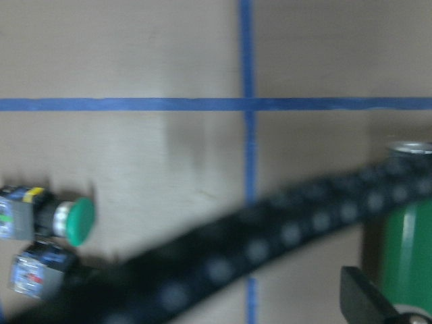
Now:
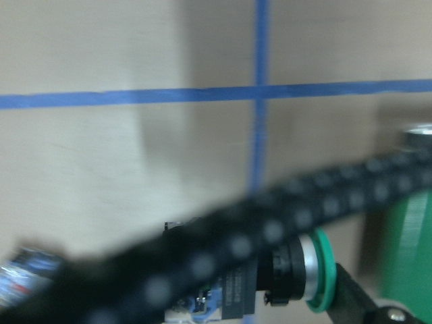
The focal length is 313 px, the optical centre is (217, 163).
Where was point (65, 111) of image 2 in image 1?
[150, 113]
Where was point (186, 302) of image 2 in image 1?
moved
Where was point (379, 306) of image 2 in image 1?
on the gripper
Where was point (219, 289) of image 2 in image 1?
moved
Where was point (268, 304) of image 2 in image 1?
on the gripper
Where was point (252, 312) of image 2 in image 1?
on the gripper
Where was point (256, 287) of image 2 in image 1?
on the gripper
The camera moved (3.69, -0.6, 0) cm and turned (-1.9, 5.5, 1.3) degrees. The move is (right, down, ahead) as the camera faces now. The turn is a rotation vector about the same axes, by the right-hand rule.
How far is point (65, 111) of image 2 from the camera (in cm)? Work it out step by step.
In image 1: (150, 113)
Lens distortion: small
With the camera's turn undone = (150, 113) rotated by (1.9, -5.5, -1.3) degrees = (116, 103)
Parallax in x = 116 - 65 = 51 px
Pixels from centre = 116 - 217 = -101 px
Depth = (focal length × move right - pixels from centre × move ahead) / parallax = (313 × 3.69 - (-101) × 0) / 51 = (1154.97 - 0) / 51 = 1154.97 / 51 = 22.6 cm
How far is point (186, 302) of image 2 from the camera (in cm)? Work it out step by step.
In image 1: it moved, so can't triangulate
Depth ≈ 12.2 cm
